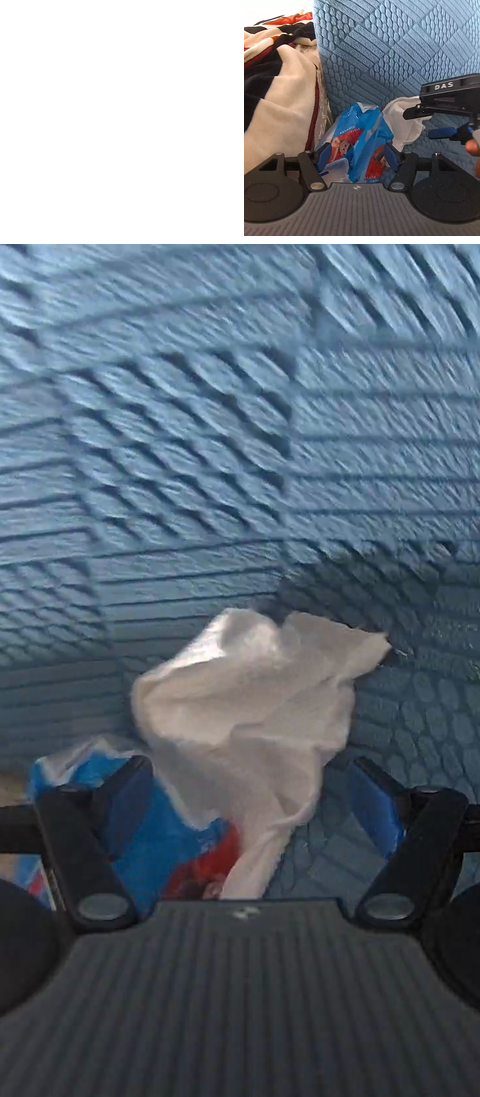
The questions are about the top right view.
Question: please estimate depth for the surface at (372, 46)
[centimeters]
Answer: 18 centimeters

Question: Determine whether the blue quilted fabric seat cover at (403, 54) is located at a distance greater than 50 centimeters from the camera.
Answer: no

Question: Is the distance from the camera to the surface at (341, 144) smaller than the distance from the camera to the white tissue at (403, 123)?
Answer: yes

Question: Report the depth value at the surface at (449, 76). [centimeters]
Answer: 21 centimeters

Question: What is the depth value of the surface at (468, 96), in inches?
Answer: 4 inches

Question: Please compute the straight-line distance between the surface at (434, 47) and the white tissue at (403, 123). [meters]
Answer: 0.14 meters

